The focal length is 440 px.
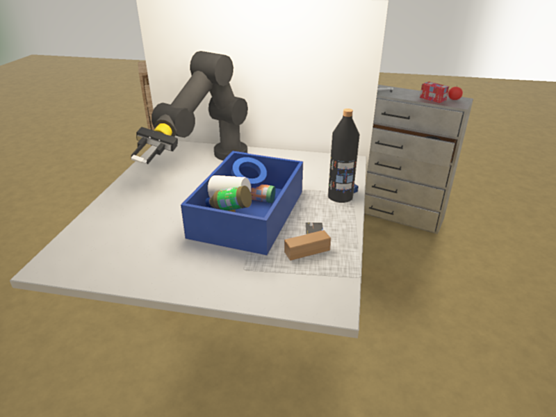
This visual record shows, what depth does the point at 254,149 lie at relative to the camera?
6.085ft

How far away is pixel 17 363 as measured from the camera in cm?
176.8

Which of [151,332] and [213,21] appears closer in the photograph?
[213,21]

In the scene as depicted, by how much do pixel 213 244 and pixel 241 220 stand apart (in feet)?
0.45

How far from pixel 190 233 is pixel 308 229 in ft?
1.18

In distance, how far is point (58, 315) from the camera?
6.517 ft

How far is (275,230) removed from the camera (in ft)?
4.21

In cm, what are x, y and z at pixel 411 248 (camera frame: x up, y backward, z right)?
(-22.1, -241.6, 73.6)

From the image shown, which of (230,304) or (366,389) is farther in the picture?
(366,389)

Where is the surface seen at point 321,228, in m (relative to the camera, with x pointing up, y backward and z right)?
(-0.061, -1.355, 0.135)

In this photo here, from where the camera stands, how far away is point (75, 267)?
119.6cm

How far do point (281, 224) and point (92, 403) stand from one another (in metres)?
1.01

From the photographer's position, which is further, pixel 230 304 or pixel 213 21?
pixel 213 21

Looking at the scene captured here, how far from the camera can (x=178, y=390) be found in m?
1.67

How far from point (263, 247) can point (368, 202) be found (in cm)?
153.8

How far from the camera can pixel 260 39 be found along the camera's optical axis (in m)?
1.65

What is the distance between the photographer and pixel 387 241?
2.47 m

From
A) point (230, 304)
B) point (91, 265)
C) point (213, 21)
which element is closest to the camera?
point (230, 304)

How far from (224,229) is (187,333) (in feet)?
2.79

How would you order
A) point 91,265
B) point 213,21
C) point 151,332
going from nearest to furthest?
point 91,265
point 213,21
point 151,332

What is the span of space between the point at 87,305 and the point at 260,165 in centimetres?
116.8

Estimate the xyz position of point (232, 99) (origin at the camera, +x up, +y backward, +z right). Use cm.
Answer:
(41.0, -164.6, -17.1)

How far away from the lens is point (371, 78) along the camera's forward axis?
5.400ft
